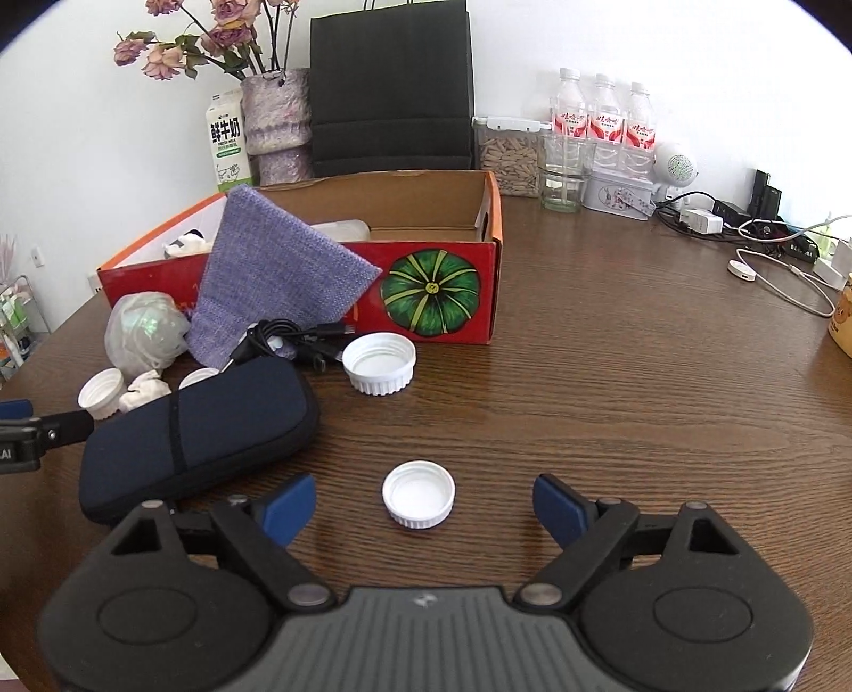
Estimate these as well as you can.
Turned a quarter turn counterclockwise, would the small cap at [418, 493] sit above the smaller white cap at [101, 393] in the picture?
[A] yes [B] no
A
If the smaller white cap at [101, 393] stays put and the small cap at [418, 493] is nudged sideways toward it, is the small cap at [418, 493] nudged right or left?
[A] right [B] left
B
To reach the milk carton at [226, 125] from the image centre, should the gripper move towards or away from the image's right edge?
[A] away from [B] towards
A
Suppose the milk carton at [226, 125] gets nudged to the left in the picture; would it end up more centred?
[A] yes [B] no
B
